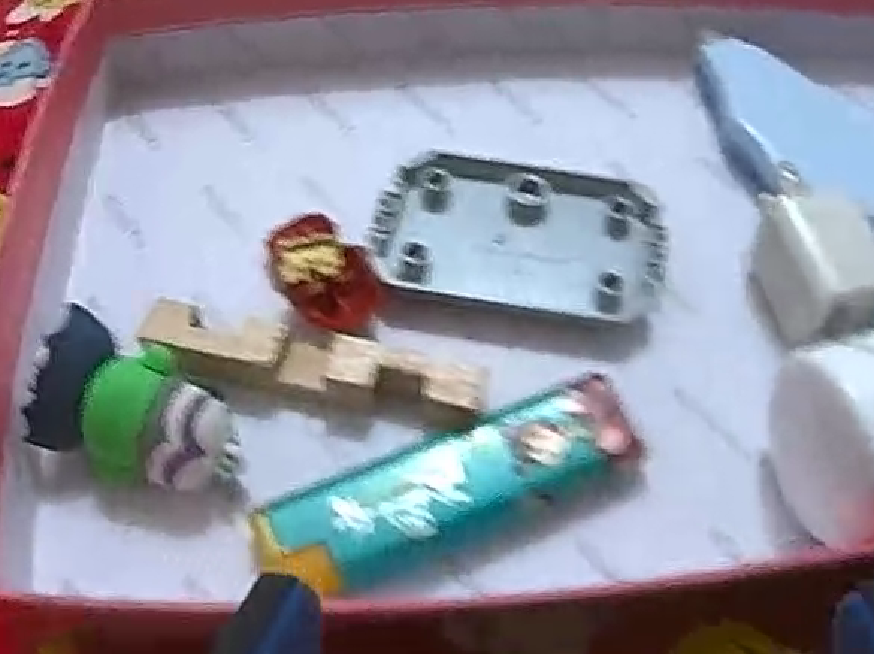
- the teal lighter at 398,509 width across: 2.2 centimeters
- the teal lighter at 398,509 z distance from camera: 17.0 centimeters
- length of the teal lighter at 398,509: 7.8 centimeters
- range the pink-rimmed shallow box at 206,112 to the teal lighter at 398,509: 13.9 centimeters
